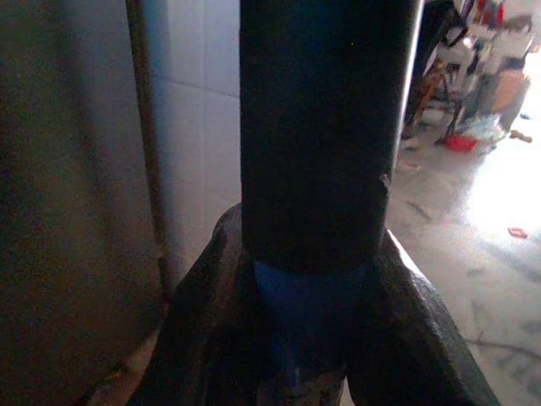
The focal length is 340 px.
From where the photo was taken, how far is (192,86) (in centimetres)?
66.6

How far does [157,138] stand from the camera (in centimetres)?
79.4

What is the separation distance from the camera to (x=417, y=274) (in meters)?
0.070

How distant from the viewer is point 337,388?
7.4cm

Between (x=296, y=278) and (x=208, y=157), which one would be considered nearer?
(x=296, y=278)

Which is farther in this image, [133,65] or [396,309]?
[133,65]

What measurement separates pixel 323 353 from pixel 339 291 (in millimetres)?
14

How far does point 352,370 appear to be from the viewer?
0.225 ft

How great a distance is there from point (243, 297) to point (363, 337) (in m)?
0.025

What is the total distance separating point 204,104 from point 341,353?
655mm

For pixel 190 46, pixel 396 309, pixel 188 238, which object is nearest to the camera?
pixel 396 309

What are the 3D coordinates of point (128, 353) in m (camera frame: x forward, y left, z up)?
(0.887, 0.367, -0.397)

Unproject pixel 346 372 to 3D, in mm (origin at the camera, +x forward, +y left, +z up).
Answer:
(71, -16, -36)

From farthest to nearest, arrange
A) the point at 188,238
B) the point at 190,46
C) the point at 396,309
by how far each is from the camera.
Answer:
1. the point at 188,238
2. the point at 190,46
3. the point at 396,309

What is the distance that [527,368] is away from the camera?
1041mm

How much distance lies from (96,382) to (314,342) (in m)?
0.958

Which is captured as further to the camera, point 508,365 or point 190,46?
point 508,365

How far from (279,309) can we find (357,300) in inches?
0.61

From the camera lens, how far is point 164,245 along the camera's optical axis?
94.2 centimetres

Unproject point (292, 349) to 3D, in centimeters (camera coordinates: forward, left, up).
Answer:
(6.4, -0.4, -2.8)

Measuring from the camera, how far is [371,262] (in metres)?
0.066

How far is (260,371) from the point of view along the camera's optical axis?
2.48 inches
